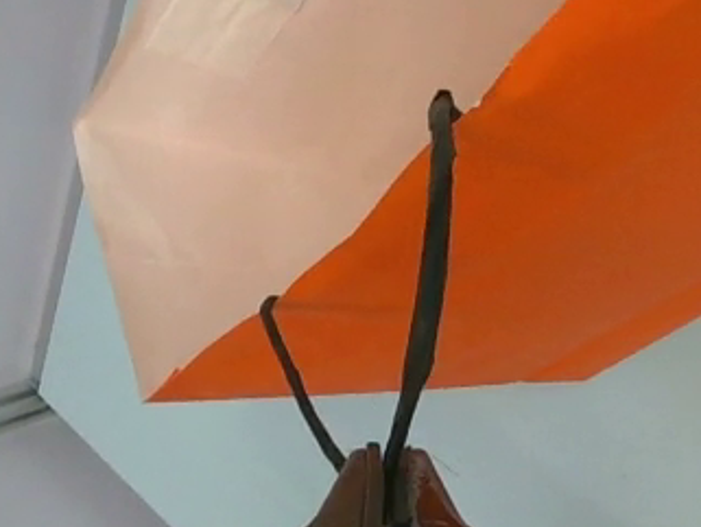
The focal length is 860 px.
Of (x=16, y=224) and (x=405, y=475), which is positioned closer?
(x=405, y=475)

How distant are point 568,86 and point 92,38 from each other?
1.879 feet

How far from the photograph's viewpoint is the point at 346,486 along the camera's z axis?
0.368 feet

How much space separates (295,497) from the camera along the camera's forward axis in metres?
0.64

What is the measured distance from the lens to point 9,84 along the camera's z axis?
66.0 cm

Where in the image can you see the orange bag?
(678, 189)

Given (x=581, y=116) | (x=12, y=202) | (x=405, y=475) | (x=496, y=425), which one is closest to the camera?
(x=405, y=475)

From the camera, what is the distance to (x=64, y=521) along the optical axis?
752mm

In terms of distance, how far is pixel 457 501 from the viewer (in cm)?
55.0

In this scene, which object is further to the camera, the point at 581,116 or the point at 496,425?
the point at 496,425

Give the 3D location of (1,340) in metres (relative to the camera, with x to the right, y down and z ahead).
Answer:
(-0.319, 0.071, 0.793)

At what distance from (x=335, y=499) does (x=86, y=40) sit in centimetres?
64.4

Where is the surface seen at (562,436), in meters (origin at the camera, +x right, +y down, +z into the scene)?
(0.127, 0.103, 0.497)

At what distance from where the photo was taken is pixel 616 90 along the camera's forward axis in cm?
19.6

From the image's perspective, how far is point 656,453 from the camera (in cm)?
46.3

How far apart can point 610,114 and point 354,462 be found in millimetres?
119

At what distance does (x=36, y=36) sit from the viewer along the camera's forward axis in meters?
0.65
